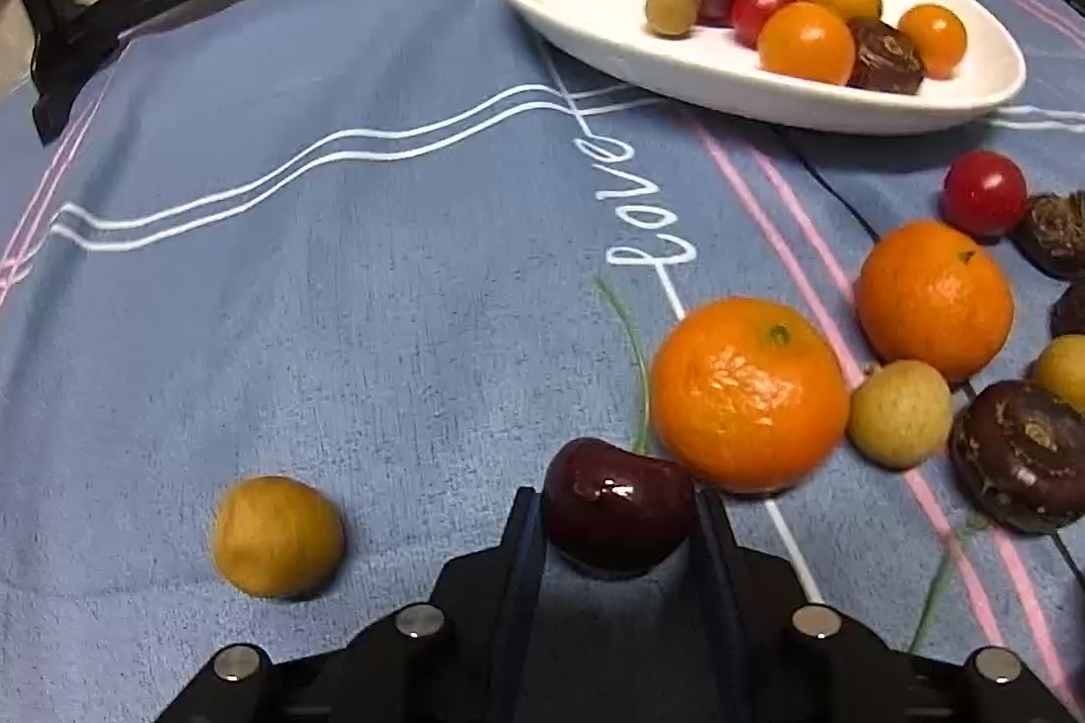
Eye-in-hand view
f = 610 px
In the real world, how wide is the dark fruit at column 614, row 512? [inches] approximately 1.1 in
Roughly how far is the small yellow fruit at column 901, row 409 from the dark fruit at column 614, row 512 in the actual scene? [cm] approximately 6.6 cm
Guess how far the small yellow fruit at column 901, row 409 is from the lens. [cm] approximately 12.2 cm
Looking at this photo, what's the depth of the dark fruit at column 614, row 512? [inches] approximately 4.2 in
